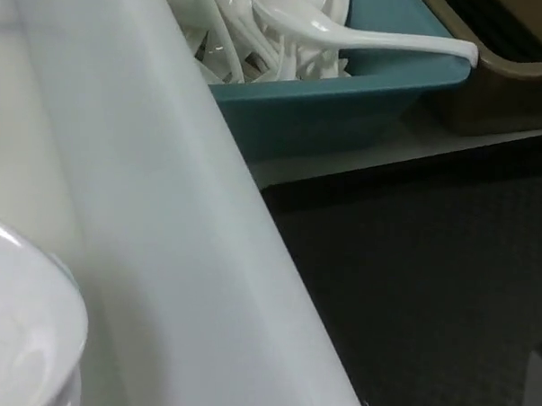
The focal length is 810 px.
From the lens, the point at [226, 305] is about 312 millimeters away.
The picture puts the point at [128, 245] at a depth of 408 millimeters.
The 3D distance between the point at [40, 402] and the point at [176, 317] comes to 82 millimeters.
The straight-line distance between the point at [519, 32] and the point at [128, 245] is 458 millimeters.
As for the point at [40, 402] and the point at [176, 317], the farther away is the point at [176, 317].
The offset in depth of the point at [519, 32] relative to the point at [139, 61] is 344 millimeters.
